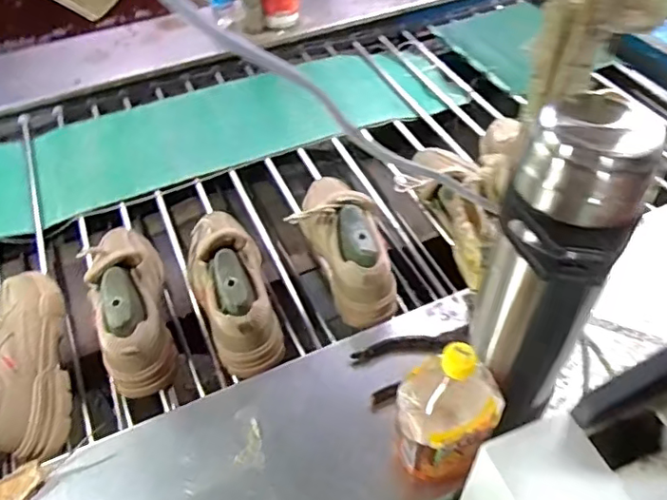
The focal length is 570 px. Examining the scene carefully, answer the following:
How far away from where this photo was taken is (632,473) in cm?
51.2

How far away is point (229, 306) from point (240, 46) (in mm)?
427

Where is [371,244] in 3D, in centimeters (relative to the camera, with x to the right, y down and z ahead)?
(5.1, -0.7, 78.0)

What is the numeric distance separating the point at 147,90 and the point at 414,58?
2.232 feet

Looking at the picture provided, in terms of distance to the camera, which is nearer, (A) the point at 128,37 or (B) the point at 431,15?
(A) the point at 128,37

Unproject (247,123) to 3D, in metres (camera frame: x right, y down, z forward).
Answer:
(-0.201, -0.297, 1.333)

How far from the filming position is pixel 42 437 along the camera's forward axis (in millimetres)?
732

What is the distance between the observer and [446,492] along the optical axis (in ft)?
2.131

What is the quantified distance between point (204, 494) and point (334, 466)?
154mm

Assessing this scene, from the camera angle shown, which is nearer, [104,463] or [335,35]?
[104,463]

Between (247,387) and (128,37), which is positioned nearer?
(247,387)

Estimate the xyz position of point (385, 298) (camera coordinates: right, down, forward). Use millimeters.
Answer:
(74, 69, 815)

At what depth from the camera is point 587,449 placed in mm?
524

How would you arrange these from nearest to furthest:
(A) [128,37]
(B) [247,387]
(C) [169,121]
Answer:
(B) [247,387] < (C) [169,121] < (A) [128,37]

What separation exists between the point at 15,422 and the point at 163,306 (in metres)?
0.650

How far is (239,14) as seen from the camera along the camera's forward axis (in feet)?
4.956

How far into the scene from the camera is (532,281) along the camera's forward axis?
1.743 ft

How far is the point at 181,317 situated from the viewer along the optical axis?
53.83 inches

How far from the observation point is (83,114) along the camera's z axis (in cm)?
134.1

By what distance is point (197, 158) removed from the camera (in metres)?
1.283

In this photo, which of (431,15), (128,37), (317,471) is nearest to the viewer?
(317,471)

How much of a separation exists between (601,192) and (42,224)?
0.993 m

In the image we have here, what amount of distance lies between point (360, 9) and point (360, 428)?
1.265m
